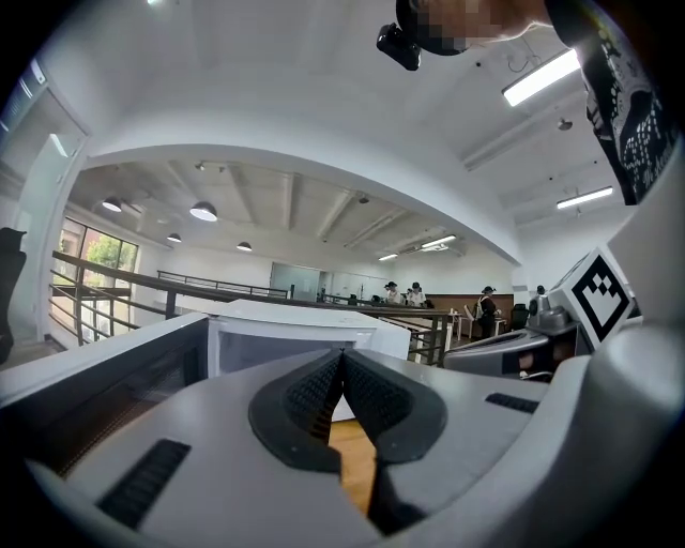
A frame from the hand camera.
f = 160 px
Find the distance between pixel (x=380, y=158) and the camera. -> 145.5 cm
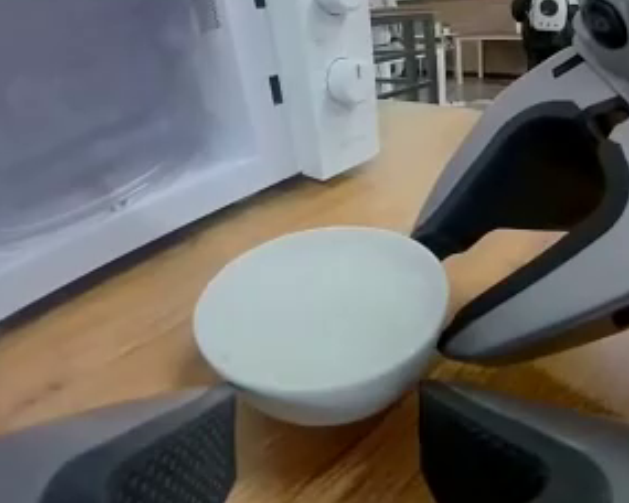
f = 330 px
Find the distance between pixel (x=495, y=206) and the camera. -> 14.1 cm
